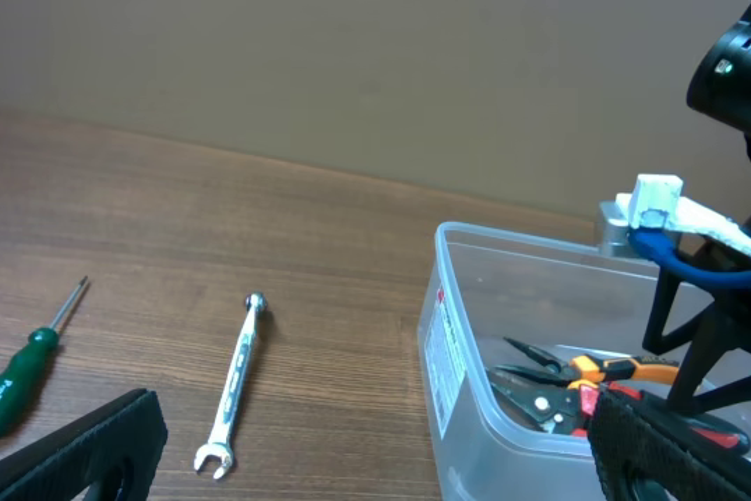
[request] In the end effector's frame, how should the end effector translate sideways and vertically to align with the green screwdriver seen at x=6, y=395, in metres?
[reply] 0.201 m left; 0.104 m down
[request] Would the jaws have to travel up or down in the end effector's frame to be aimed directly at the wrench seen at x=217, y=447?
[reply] Down
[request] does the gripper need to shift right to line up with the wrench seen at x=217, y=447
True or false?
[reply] False
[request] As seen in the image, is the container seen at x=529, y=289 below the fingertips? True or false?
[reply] False
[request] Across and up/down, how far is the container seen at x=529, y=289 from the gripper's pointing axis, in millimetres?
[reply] 119 mm right; 115 mm down
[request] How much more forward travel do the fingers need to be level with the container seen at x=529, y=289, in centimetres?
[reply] About 24.2 cm
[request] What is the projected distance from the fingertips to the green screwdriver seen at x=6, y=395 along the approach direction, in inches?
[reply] About 4.4 in
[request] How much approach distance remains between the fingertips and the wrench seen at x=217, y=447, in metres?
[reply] About 0.104 m
